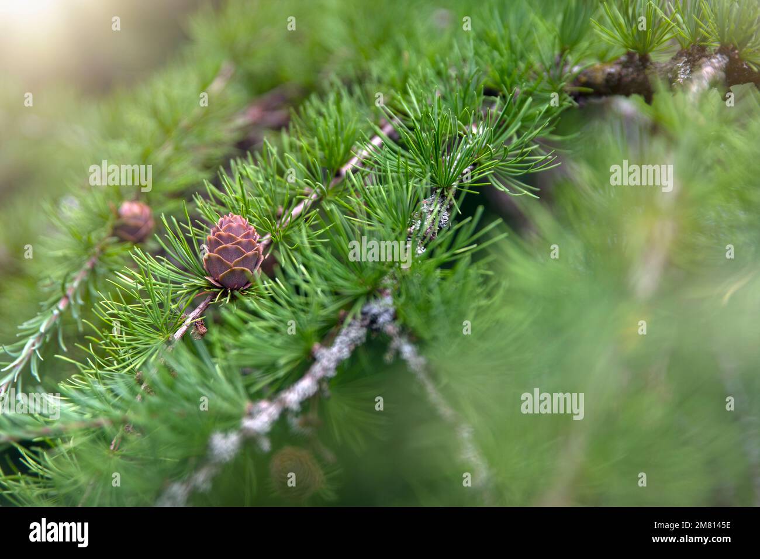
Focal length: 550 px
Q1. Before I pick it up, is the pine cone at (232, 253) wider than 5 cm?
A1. No.

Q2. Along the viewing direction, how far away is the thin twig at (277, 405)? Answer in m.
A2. 0.207 m.

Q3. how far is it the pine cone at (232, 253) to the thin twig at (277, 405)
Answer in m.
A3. 0.060 m.

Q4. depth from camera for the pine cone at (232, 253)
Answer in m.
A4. 0.213 m.

